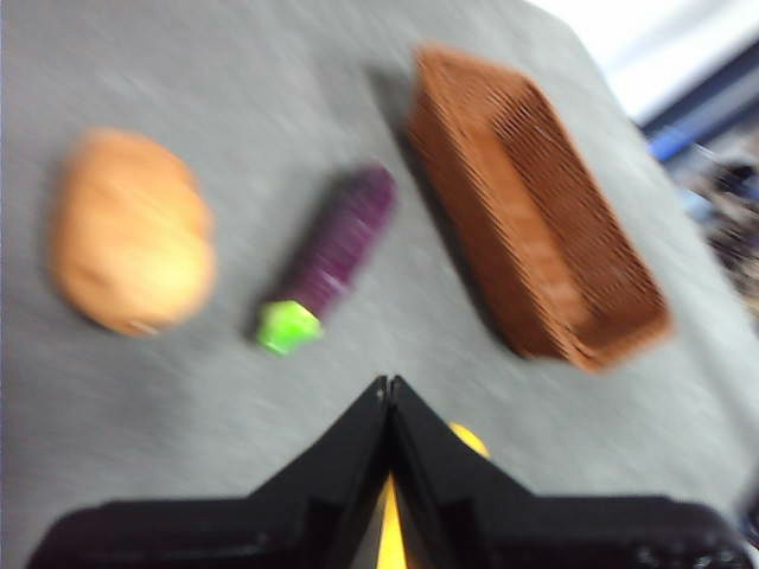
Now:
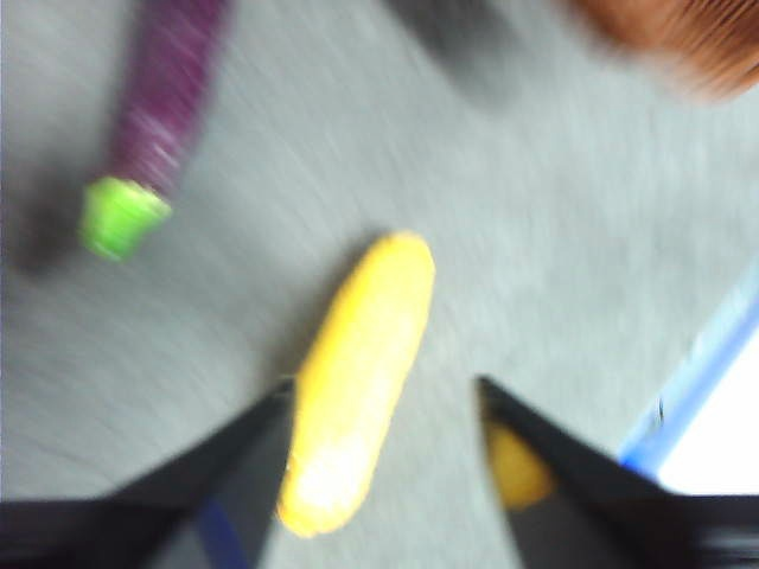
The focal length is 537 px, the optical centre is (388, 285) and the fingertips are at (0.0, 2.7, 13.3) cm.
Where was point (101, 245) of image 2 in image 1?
[272, 344]
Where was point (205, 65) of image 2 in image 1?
[363, 247]
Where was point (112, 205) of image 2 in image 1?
[288, 317]
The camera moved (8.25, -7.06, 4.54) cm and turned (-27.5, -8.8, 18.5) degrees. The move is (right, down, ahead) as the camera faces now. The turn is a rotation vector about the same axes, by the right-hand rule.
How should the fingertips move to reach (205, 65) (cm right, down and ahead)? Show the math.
Same point in image 1: (363, 247)
Lens distortion: small
Without the rotation = (363, 247) rotated by (27.5, 8.8, -18.5) degrees = (389, -43)
Shift in x = 389 - 205 = 184 px
Pixels from centre = 389 - 388 = 1 px
Depth = (focal length × move right - pixels from centre × move ahead) / shift = (537 × 8.25 - 1 × 4.54) / 184 = (4430.25 - 4.54) / 184 = 4425.71 / 184 = 24.1 cm
Right of the camera = (x - centre x) × depth / focal length = (205 - 388) × 24.1 / 537 = -8.2 cm
Down from the camera = (y - centre y) × depth / focal length = (65 - 285) × 24.1 / 537 = -9.9 cm
Offset = (right, down, depth) - fingertips = (-8.2, -9.9, 24.1) - (0.0, 2.7, 13.3) = (-8.2, -12.6, 10.8) cm
Is that point where the fingertips would close? no
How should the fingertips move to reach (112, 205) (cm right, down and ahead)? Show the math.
Same point in image 1: (288, 317)
Lens distortion: small
Without the rotation = (288, 317) rotated by (27.5, 8.8, -18.5) degrees = (340, 71)
Shift in x = 340 - 112 = 228 px
Pixels from centre = 340 - 388 = -48 px
Depth = (focal length × move right - pixels from centre × move ahead) / shift = (537 × 8.25 - (-48) × 4.54) / 228 = (4430.25 - (-217.92)) / 228 = 4648.17 / 228 = 20.4 cm
Right of the camera = (x - centre x) × depth / focal length = (112 - 388) × 20.4 / 537 = -10.5 cm
Down from the camera = (y - centre y) × depth / focal length = (205 - 285) × 20.4 / 537 = -3.0 cm
Offset = (right, down, depth) - fingertips = (-10.5, -3.0, 20.4) - (0.0, 2.7, 13.3) = (-10.5, -5.7, 7.1) cm
Is that point where the fingertips would close? no
